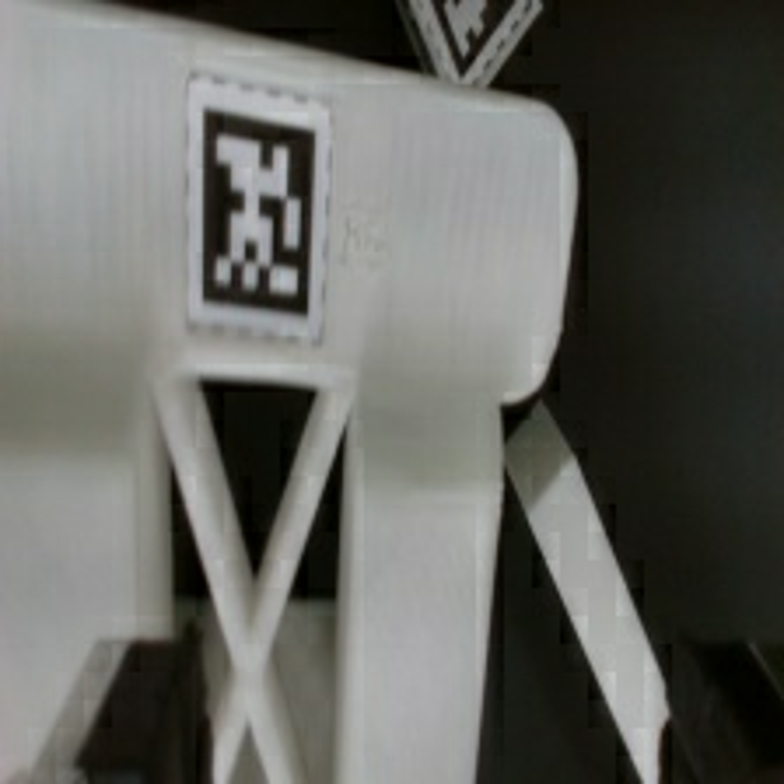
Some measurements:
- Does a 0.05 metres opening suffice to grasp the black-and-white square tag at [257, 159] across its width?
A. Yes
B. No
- A. Yes
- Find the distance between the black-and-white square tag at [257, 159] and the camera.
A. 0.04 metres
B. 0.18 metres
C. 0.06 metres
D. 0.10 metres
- D. 0.10 metres
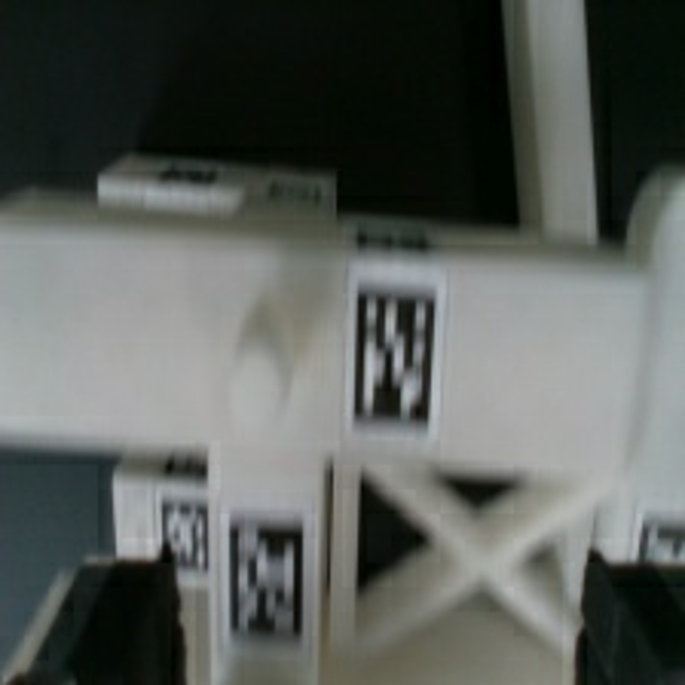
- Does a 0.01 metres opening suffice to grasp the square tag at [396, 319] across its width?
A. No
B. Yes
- A. No
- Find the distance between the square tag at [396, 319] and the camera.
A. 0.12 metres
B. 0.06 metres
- A. 0.12 metres
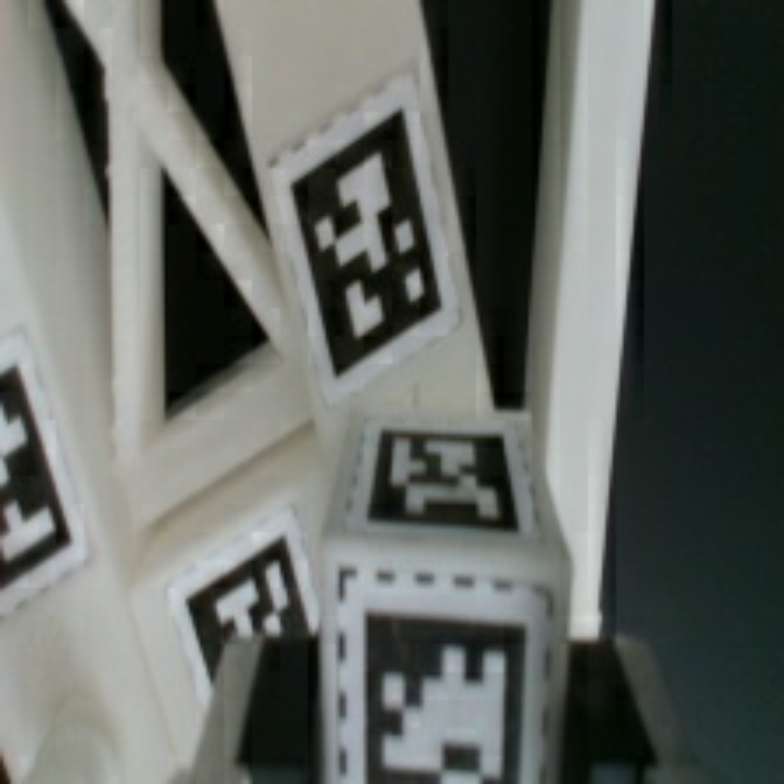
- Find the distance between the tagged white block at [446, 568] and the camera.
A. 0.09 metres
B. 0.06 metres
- B. 0.06 metres
